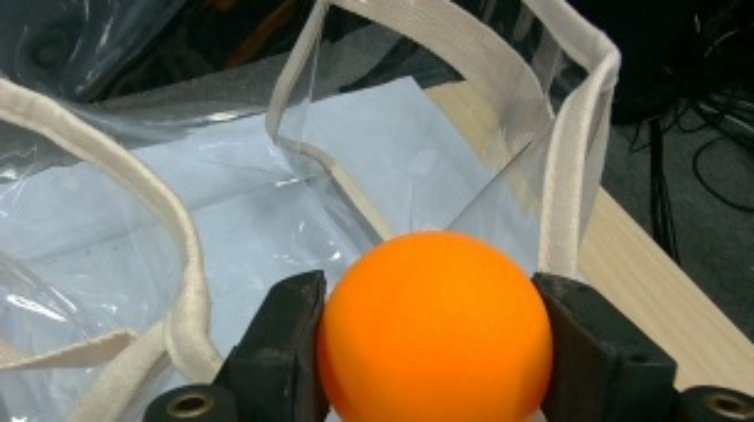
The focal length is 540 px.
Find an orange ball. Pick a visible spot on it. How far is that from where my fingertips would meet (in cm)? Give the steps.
Where the fingertips would meet: at (427, 314), depth ≈ 11.2 cm
Orange ball: at (433, 337), depth ≈ 7.7 cm
Forward = object depth - fingertip depth = 7.7 - 11.2 = -3.5 cm
Right of the fingertips ≈ -0.2 cm
Down from the fingertips ≈ 0.1 cm
Distance = √(forward² + right² + down²) = √((-3.5)² + (-0.2)² + 0.1²) = 3.5 cm
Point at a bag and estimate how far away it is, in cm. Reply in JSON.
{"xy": [79, 285], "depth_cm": 31.2}
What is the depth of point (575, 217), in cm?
13.7
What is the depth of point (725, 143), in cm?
149.0
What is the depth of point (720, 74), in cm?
156.8
